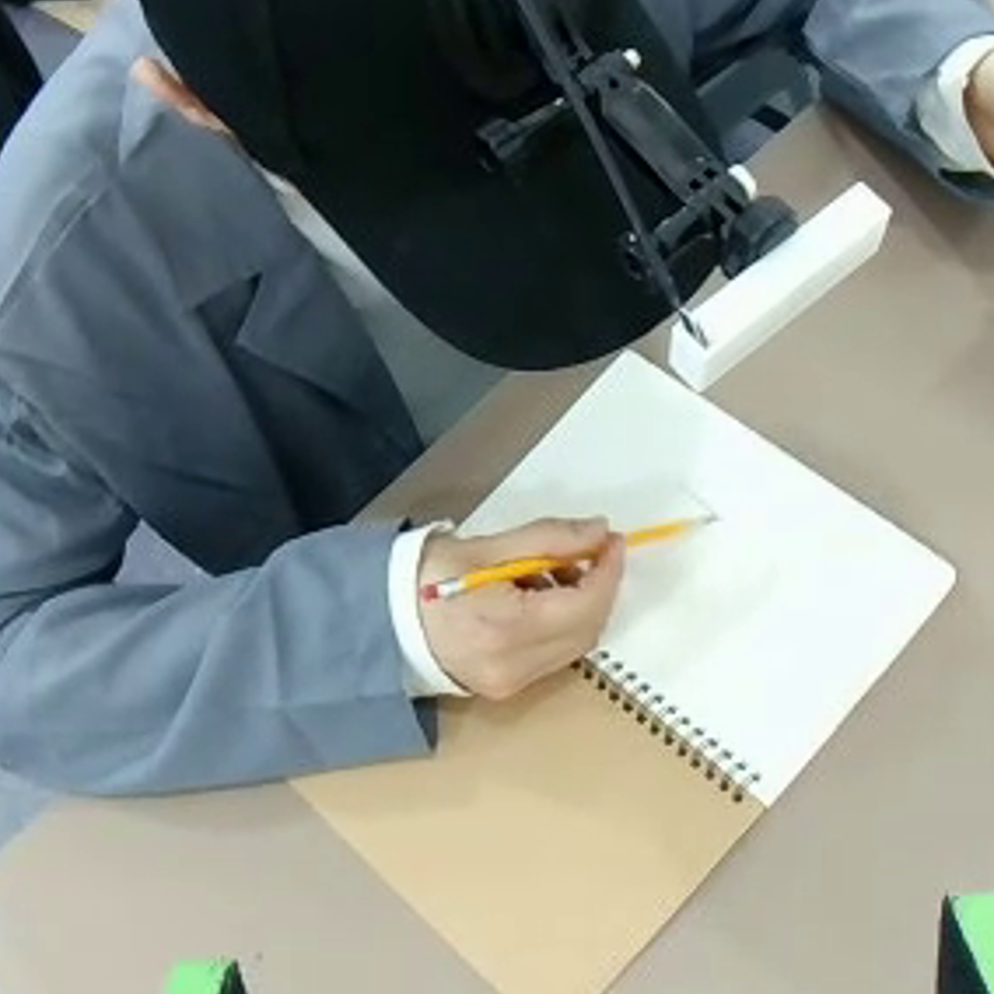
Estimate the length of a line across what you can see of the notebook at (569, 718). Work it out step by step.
Actual size ≈ 27.7 cm
Edge pixels: (406, 899), (799, 466)
Size in the image = √((799 − 406)² + (899 − 466)²) = 585 px
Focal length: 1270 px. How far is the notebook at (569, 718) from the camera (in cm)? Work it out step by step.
Depth = focal length × actual size / size in the image = 1270 × 27.7 / 585 = 60.1 cm
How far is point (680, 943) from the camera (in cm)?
53.2
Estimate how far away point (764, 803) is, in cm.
54.4
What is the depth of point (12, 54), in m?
1.746
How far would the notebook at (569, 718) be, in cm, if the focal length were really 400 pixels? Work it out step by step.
Depth = focal length × actual size / size in the image = 400 × 27.7 / 585 = 18.9 cm
